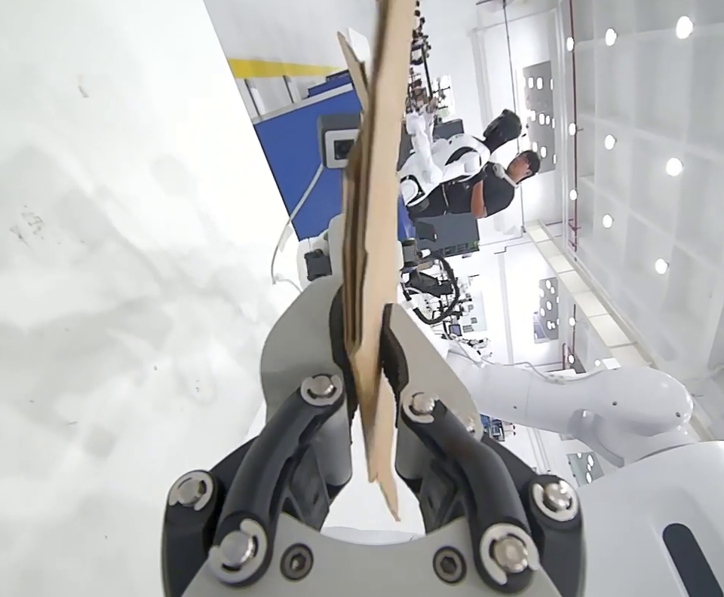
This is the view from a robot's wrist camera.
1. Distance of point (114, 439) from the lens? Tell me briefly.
Point (114, 439) sits about 26.5 centimeters away.
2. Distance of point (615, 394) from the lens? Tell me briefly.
Point (615, 394) sits about 45.1 centimeters away.
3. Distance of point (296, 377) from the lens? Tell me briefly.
Point (296, 377) sits about 9.7 centimeters away.
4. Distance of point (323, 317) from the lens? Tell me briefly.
Point (323, 317) sits about 10.9 centimeters away.
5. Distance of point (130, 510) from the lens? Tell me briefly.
Point (130, 510) sits about 26.3 centimeters away.
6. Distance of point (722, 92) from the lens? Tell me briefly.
Point (722, 92) sits about 365.3 centimeters away.
